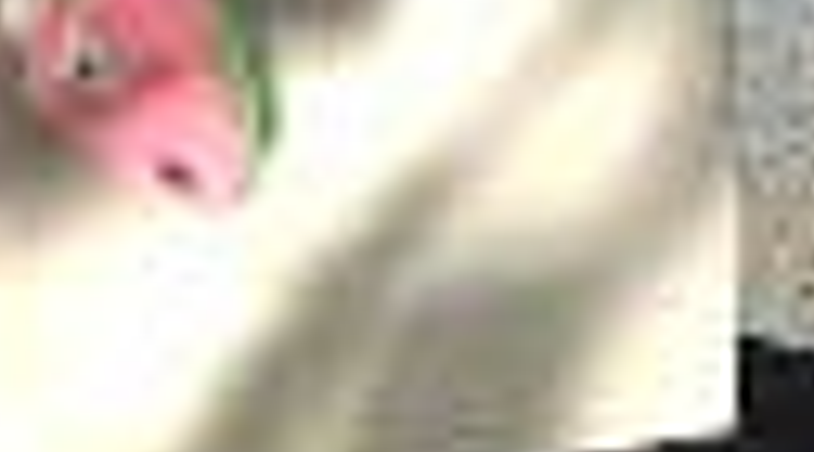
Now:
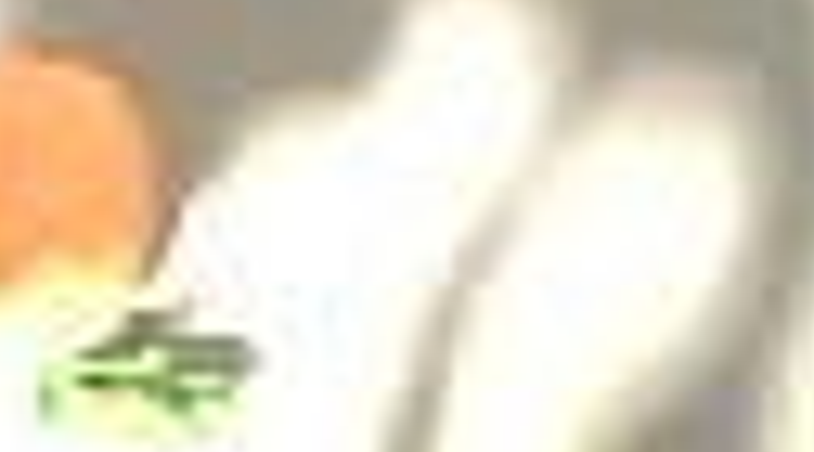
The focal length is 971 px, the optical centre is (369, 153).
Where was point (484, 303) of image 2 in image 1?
out of view
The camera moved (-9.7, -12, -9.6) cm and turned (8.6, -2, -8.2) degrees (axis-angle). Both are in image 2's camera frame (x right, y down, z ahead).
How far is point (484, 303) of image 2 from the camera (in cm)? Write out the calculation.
In image 1: out of view, so can't triangulate
Depth ≈ 43.4 cm
